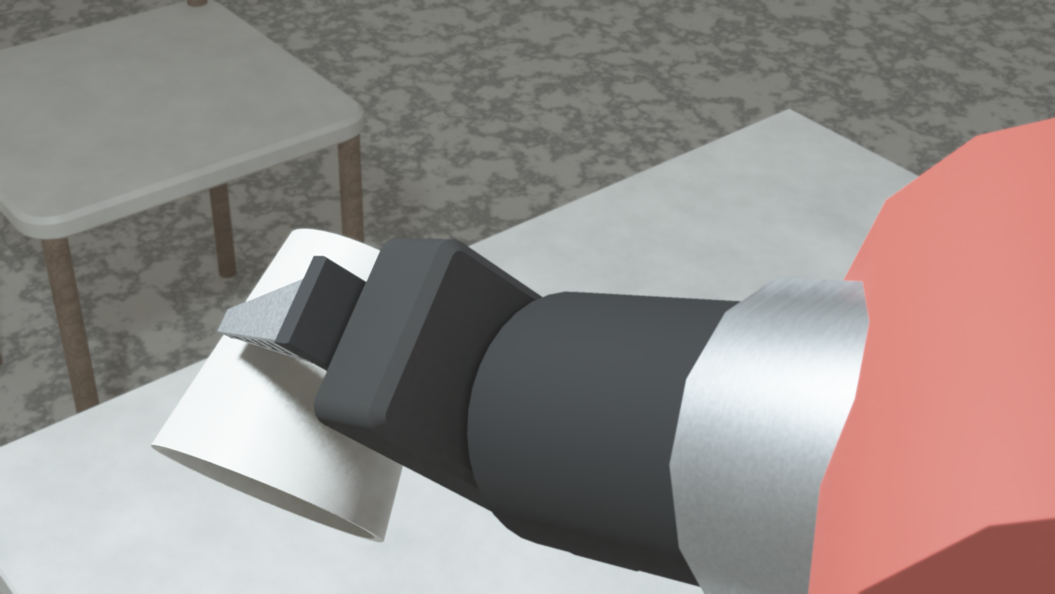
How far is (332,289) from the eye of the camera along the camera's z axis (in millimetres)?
344

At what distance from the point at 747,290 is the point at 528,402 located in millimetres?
764

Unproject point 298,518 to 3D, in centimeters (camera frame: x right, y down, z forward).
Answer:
(-14.0, 13.6, 85.3)

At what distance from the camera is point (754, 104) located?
271.7 cm

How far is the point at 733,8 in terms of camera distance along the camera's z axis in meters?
3.069

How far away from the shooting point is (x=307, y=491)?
0.397 m

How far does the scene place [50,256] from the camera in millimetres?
1520

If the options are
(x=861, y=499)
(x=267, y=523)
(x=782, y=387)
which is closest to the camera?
(x=861, y=499)

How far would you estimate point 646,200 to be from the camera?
1160 mm

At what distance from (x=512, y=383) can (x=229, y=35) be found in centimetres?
162.3

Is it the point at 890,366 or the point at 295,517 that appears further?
the point at 295,517

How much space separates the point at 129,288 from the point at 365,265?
6.009 feet

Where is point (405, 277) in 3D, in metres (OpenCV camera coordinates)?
(-0.029, -0.005, 0.336)

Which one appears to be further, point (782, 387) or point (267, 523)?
point (267, 523)

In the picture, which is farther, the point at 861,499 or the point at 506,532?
the point at 506,532

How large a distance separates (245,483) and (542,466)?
0.180m

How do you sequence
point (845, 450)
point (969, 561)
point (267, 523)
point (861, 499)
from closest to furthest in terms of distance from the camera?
point (969, 561) → point (861, 499) → point (845, 450) → point (267, 523)

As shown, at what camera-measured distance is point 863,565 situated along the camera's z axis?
0.202 meters

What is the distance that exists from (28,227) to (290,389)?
119.2cm

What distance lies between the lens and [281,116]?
168.6 cm

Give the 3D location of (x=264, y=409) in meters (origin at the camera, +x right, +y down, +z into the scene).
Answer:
(-0.076, 0.032, 0.402)

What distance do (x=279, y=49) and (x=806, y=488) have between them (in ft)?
5.453

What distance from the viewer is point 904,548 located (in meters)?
0.197
